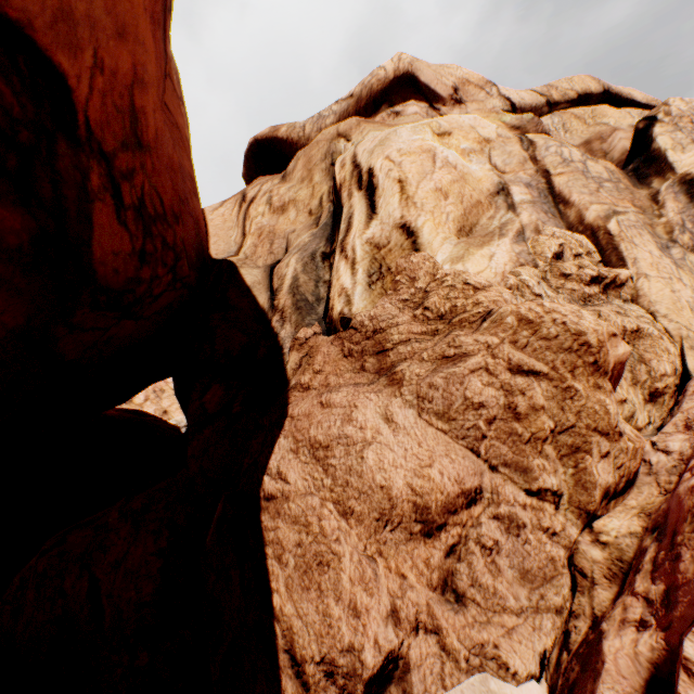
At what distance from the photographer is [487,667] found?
277cm

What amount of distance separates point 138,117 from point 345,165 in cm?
325

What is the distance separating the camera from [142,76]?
4.34 meters

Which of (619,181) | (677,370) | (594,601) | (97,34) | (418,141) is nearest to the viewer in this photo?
(594,601)

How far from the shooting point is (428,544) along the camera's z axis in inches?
123

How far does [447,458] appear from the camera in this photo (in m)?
3.28

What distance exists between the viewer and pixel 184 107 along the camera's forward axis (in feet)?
24.2

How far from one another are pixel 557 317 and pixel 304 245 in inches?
211

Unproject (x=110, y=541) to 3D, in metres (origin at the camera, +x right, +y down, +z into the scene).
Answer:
(-3.53, 2.90, 5.17)

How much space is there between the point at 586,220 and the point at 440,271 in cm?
294

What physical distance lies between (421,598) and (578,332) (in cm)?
273

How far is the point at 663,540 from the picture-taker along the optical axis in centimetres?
237

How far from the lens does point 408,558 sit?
3.09 m

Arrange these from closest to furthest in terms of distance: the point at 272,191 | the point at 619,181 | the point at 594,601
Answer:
1. the point at 594,601
2. the point at 619,181
3. the point at 272,191

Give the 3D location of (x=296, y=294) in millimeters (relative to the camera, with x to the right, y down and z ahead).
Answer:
(-952, -993, 6555)

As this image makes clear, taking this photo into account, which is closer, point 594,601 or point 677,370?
point 594,601

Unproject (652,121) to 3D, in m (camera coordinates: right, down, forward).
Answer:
(6.80, -5.02, 7.73)

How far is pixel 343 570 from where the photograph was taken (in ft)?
9.88

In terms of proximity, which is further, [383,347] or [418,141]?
[418,141]

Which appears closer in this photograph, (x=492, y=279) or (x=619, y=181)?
(x=492, y=279)

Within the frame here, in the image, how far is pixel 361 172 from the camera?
235 inches

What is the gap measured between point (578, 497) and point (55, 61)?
6418mm

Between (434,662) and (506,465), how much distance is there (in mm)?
1716
